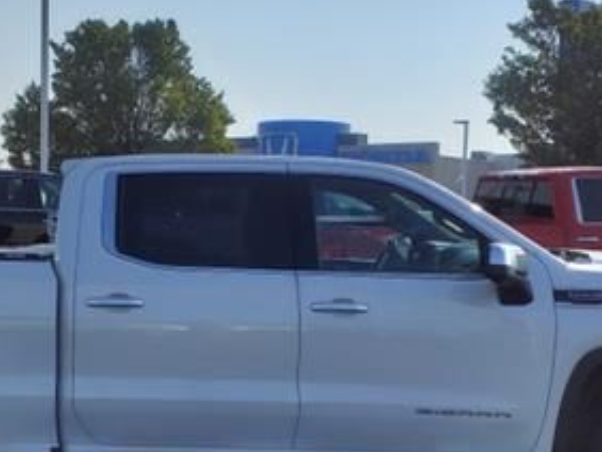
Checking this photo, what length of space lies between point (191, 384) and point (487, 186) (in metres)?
10.1

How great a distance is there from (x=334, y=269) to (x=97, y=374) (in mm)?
1210

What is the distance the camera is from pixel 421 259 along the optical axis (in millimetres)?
5442

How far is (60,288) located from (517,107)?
29929 mm

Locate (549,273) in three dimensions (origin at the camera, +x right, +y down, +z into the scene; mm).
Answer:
(1162, 229, 5401)

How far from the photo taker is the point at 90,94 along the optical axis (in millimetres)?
49695

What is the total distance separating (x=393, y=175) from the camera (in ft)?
18.0

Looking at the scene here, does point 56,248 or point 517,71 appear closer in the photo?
point 56,248

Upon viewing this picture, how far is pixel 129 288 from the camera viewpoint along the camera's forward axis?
16.9 feet

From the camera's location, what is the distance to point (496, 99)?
34341 millimetres

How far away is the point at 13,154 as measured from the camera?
53.4m

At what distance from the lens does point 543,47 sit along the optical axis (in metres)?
33.9

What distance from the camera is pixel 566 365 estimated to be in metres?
5.32

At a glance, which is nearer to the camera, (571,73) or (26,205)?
(26,205)

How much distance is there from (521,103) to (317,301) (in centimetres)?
2951

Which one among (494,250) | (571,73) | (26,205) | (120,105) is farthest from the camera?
(120,105)

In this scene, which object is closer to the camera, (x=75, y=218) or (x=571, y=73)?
(x=75, y=218)

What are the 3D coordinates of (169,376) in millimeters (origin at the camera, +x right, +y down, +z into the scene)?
(-605, 694, 5121)

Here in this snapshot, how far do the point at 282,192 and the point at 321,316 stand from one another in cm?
66

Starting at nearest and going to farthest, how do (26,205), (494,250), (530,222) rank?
(494,250) < (530,222) < (26,205)

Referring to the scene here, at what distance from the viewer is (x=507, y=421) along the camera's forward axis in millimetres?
5299

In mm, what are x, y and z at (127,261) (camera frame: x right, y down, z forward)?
(-818, 165, 5221)

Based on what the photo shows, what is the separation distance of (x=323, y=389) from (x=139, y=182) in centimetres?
134
